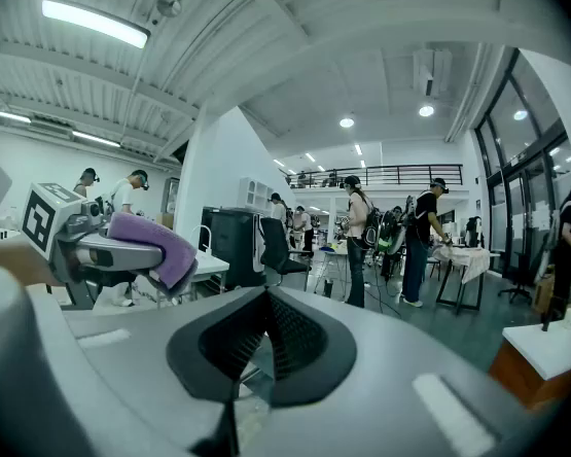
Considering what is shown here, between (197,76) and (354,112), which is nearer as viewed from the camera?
(197,76)

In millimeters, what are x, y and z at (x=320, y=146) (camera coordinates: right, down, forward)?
(1689, -3735, 6589)

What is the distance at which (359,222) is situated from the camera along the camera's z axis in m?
1.62

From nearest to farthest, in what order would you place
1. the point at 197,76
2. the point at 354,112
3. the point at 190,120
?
the point at 197,76, the point at 190,120, the point at 354,112

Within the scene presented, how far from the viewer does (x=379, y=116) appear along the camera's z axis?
502.9 cm

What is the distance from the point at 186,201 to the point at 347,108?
645.6 centimetres

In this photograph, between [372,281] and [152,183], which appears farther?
[152,183]

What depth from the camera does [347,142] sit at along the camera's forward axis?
6.08m

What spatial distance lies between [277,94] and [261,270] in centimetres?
575.6

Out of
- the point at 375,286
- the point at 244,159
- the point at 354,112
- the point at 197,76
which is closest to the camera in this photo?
the point at 197,76

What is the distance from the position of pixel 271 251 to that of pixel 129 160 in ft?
15.72

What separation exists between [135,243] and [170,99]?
2.69 meters

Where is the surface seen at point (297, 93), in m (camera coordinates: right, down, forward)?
(0.554, -4.659, 4.279)

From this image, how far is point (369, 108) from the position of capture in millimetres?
4661

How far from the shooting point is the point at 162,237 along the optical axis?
16.1 centimetres

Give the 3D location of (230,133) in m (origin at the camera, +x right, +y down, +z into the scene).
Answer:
(-1.129, -2.011, 2.802)

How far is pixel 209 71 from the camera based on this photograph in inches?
46.22

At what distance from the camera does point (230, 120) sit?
9.034 feet

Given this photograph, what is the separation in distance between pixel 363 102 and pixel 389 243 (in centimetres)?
582.7

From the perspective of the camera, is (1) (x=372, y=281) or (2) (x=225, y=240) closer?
(2) (x=225, y=240)

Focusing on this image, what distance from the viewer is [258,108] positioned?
5.13m

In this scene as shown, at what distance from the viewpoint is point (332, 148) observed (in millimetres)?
7040

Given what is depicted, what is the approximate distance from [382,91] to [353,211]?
5473 millimetres
